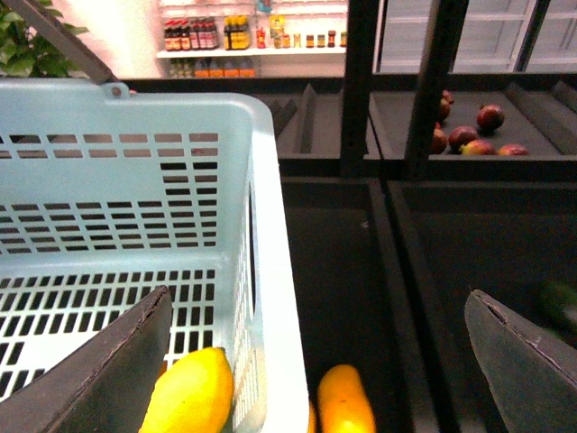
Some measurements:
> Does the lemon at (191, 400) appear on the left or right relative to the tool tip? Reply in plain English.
Going by the photo, left.
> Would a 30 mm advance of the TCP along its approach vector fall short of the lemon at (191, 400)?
yes
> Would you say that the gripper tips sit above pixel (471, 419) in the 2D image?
Yes.
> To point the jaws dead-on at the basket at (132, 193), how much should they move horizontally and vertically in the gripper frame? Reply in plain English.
Shift 158 mm to the left and 79 mm down.
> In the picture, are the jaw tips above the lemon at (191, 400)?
Yes.
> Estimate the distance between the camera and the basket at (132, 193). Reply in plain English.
Estimated at 343 mm.
